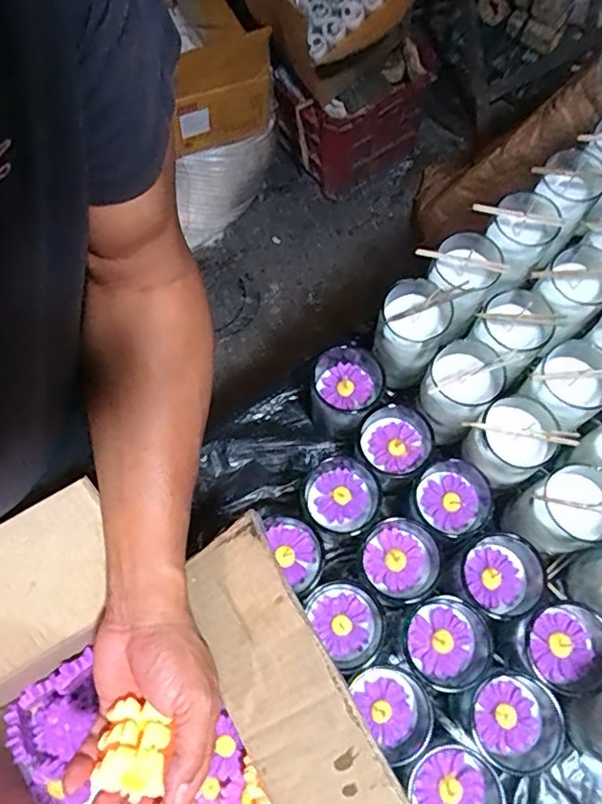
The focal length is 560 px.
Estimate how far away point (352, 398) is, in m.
0.56
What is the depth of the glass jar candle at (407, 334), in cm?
57.2
